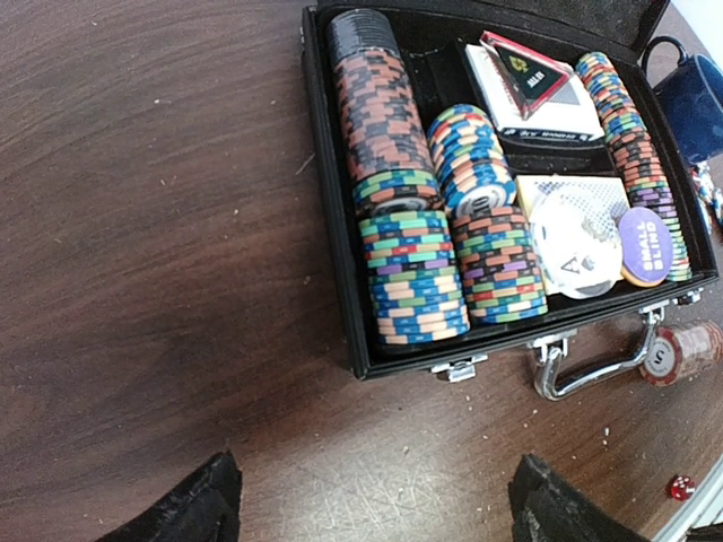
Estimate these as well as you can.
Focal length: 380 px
### How far is the case laterally from where the fingertips are?
Right: 36 millimeters.

### the handle at [659, 40] less than 160 millimeters from the end effector fingertips
Yes or no?
No.

### how much further does the gripper need to advance to be level with the case
About 184 millimeters.

